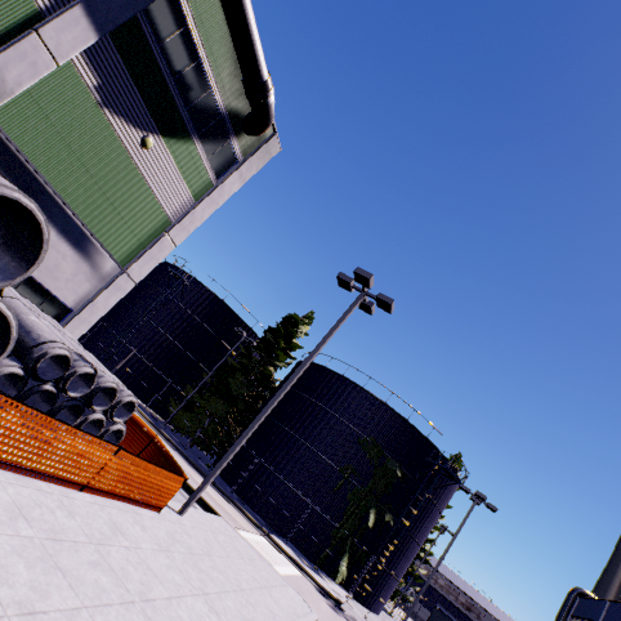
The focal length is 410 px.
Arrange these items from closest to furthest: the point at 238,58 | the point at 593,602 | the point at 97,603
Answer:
the point at 97,603 < the point at 238,58 < the point at 593,602

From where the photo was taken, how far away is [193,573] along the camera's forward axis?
28.7 ft

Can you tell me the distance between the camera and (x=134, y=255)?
17.6m

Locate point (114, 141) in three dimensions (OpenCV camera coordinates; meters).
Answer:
(-7.02, -5.99, 14.82)

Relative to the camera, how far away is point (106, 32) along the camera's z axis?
512 inches

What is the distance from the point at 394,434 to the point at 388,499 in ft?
15.2

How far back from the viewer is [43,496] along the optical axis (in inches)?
262

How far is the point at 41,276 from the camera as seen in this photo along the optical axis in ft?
48.8

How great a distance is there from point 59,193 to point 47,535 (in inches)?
476

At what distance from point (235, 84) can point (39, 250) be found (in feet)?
42.4

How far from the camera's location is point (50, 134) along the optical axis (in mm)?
13160

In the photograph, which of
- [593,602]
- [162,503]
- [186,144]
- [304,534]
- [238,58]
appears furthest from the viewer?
[593,602]

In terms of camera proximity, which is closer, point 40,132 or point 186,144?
point 40,132

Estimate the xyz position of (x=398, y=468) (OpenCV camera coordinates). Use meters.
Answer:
(6.44, 11.67, 29.89)

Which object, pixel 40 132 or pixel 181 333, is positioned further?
pixel 181 333

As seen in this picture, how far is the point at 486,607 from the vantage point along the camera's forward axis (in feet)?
225

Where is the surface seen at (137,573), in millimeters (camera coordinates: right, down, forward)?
(-2980, 4536, 6762)

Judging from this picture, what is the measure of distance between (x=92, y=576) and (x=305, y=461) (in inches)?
1011

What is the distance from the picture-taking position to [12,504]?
5740 mm

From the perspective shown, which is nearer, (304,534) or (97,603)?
(97,603)

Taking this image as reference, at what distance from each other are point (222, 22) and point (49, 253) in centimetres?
1080

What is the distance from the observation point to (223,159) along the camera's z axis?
63.3ft

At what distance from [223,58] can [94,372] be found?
43.5ft
